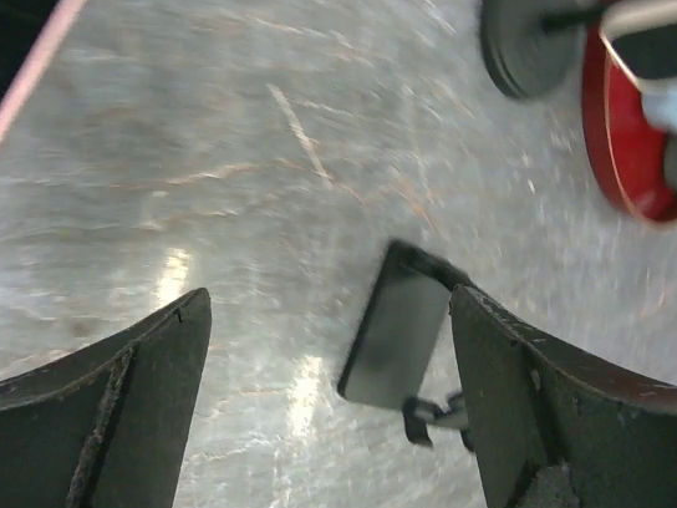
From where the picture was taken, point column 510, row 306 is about 16.9 in away.
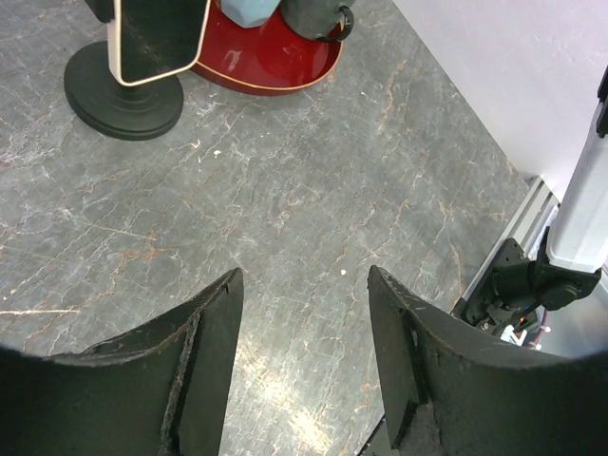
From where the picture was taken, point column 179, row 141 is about 15.9 in away.
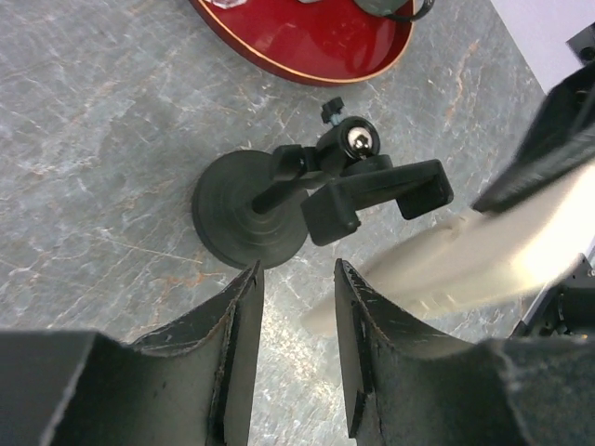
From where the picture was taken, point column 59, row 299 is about 10.5 in away.
